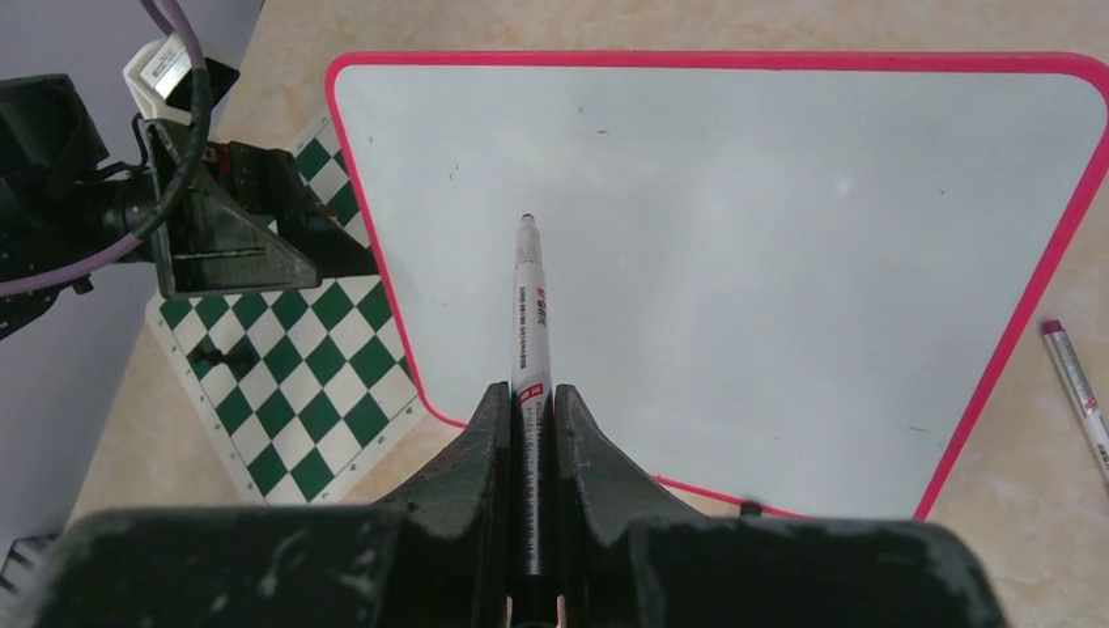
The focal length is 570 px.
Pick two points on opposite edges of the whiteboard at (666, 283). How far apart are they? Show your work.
True size ~ 35.0 cm
Endpoints: (385, 282), (1044, 286)
Size in pixels = sqrt((1044 - 385)**2 + (286 - 282)**2) = 659 px
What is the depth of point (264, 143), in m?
0.61
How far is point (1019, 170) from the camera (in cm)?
20.5
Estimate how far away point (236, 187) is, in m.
0.39
